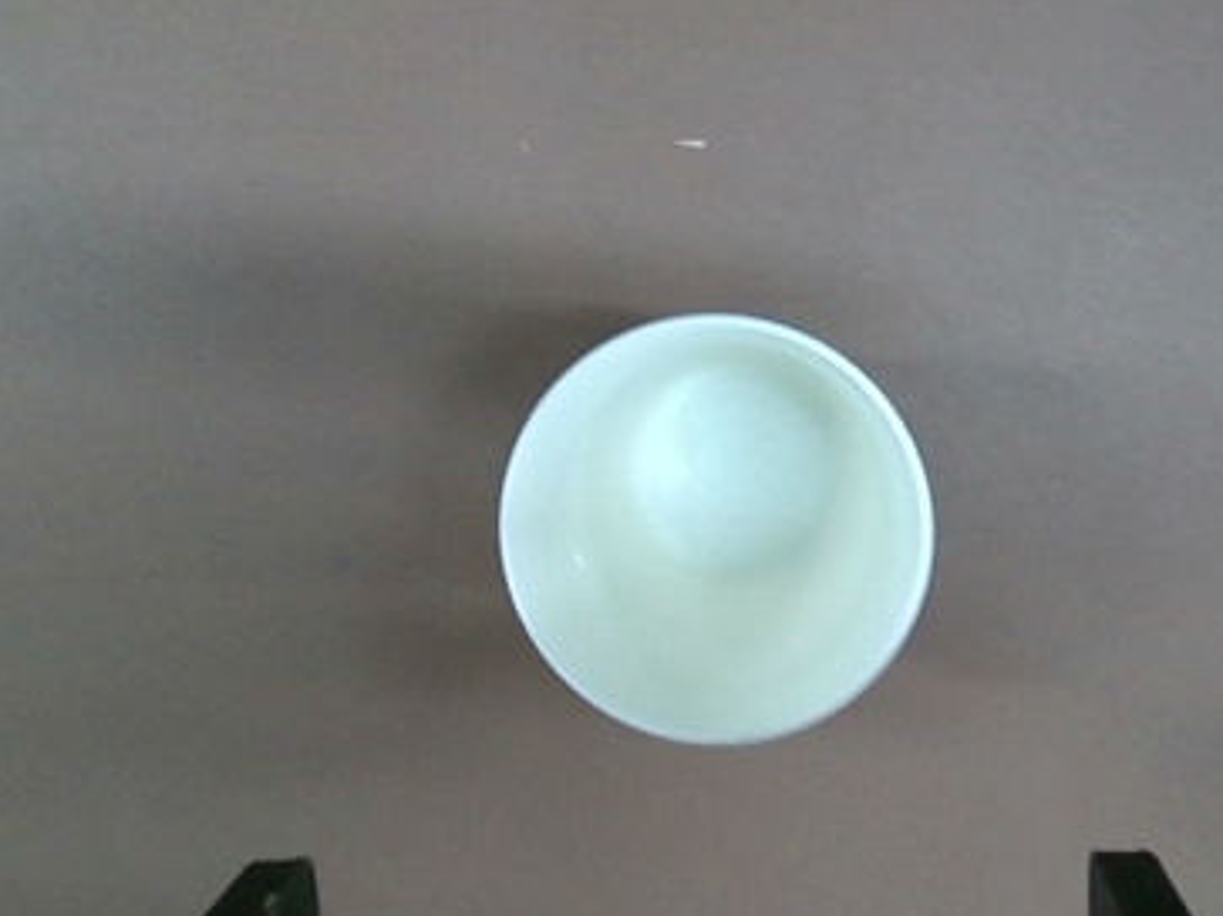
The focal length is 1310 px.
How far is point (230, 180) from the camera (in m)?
0.306
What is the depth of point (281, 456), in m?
0.311
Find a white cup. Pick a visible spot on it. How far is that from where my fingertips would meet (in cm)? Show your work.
Where the fingertips would meet: pixel (703, 873), depth ≈ 16.4 cm
White cup: pixel (719, 496), depth ≈ 30.8 cm
Forward = object depth - fingertip depth = 30.8 - 16.4 = 14.4 cm
Right of the fingertips ≈ -0.6 cm
Down from the fingertips ≈ -3.7 cm
Straight-line distance = √(forward² + right² + down²) = √(14.4² + (-0.6)² + (-3.7)²) = 14.9 cm
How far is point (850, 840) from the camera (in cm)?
31.5
